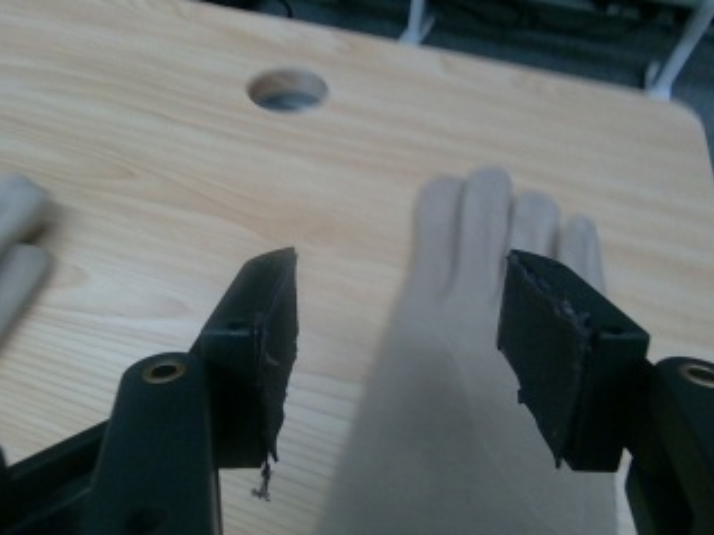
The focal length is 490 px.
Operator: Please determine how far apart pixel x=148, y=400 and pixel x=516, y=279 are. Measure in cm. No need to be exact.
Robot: Roughly 6 centimetres
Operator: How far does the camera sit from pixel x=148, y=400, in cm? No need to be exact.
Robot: Roughly 6 centimetres
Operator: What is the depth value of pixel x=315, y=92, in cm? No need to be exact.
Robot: Roughly 30 centimetres
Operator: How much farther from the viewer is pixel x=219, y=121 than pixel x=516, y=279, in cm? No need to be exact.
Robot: Roughly 19 centimetres
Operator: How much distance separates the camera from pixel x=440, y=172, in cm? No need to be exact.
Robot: Roughly 26 centimetres
